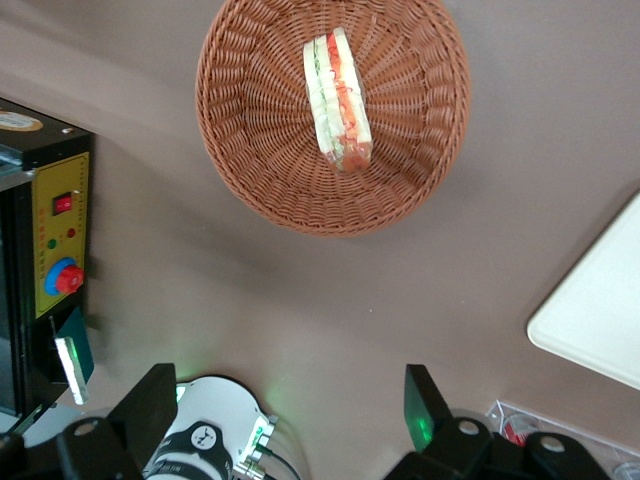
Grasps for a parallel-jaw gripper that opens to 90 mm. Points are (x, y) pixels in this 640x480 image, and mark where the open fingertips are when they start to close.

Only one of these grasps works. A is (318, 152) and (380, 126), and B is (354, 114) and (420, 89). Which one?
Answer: A

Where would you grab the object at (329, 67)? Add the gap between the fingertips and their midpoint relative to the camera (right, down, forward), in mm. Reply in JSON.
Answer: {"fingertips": [[301, 138], [389, 115]], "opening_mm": 87, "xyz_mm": [21, -113, 373]}

